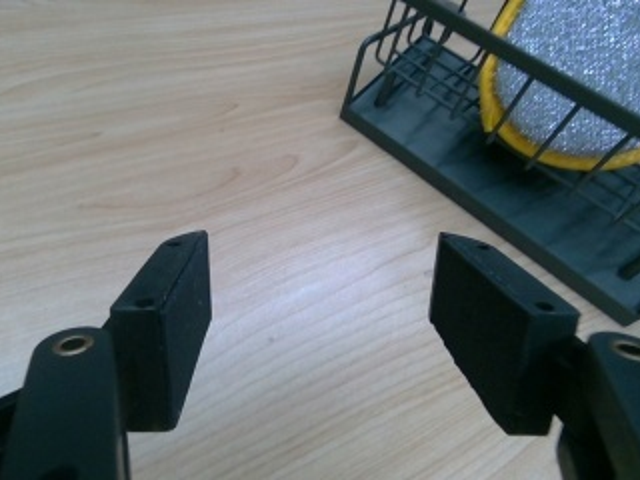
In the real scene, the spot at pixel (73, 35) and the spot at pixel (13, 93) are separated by 80 millimeters, point to point.
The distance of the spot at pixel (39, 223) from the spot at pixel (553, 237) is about 306 millimeters.
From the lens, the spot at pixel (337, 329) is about 233 millimeters away.
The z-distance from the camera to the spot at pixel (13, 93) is 277 millimeters.
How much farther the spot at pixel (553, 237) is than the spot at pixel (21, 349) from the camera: 96 millimeters.
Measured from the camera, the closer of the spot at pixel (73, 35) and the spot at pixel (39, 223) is the spot at pixel (39, 223).
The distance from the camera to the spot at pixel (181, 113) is 300 millimeters.
